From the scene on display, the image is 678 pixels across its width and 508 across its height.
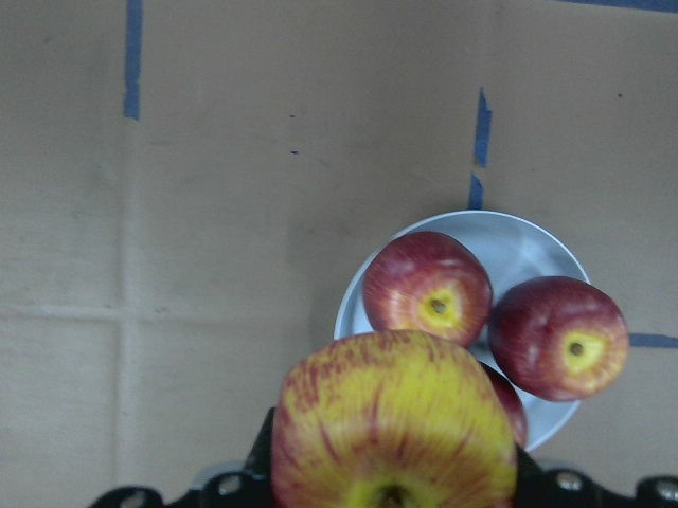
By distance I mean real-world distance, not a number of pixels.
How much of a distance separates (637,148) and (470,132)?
12.1cm

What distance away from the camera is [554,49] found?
0.335 meters

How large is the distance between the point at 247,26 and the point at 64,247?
0.192m

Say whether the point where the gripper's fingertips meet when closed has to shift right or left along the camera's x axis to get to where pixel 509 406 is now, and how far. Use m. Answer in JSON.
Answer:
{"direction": "right", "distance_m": 0.089}

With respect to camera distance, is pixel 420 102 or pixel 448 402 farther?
pixel 420 102

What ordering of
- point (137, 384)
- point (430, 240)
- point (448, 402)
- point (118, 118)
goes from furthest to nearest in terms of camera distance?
1. point (137, 384)
2. point (118, 118)
3. point (430, 240)
4. point (448, 402)

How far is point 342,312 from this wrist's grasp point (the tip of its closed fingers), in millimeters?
171

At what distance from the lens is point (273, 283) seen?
1.131 ft

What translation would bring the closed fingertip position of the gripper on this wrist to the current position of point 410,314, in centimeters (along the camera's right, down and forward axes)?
(2.7, -2.4, 11.7)

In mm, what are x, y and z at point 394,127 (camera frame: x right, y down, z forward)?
(37, -88, 335)

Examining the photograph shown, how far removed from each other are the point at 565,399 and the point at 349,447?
0.231m

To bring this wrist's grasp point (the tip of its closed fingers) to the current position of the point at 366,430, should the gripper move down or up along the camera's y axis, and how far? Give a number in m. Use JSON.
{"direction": "up", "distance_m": 0.020}

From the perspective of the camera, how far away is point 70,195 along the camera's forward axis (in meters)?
0.329

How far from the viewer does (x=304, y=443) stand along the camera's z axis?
110mm

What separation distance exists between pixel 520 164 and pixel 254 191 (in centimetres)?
18.5

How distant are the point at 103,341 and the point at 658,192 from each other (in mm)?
408

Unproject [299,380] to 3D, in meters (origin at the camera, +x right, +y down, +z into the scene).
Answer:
(-0.010, 0.032, 0.125)

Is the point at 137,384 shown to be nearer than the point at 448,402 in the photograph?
No

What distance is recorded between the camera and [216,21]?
0.320 meters

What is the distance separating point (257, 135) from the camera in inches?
13.02

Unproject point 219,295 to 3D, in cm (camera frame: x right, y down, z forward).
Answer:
(-8.4, 2.8, 34.4)

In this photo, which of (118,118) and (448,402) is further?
(118,118)

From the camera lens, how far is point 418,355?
0.397 ft

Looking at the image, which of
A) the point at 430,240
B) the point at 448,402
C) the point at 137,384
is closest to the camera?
the point at 448,402

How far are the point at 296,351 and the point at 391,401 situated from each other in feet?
0.818

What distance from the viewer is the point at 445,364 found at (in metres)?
0.120

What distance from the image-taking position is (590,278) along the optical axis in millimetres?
357
